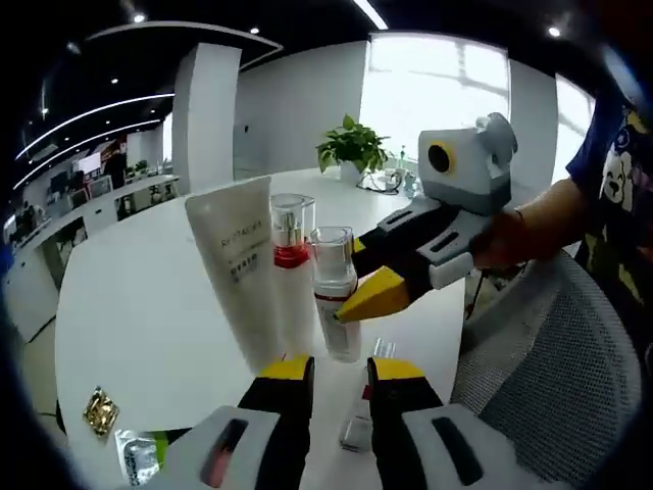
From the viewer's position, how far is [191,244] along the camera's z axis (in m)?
0.43

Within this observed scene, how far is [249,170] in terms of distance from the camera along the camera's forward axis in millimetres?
3088

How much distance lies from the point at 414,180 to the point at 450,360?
106.7 cm

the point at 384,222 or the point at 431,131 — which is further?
the point at 384,222

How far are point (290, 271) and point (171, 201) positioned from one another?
98.9cm

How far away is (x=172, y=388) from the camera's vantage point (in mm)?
151

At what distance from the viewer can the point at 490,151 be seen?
0.11m

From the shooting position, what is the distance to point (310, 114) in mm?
2343

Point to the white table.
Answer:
[143,316]

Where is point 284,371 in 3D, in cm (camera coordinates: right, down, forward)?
(-2.4, 5.2, 8.8)

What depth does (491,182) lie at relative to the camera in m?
0.12

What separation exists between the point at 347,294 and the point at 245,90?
155.65 inches

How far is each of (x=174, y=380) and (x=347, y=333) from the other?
20.6 centimetres

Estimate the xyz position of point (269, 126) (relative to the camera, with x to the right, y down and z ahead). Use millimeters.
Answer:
(-984, -1944, 2640)

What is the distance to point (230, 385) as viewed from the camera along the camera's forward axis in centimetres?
17.6

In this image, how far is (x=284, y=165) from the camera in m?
2.83

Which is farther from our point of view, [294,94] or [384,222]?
[294,94]

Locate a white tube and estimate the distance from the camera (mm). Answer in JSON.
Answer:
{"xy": [241, 267], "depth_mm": 117}

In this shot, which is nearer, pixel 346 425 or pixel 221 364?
pixel 346 425

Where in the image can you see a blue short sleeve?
[602, 143]
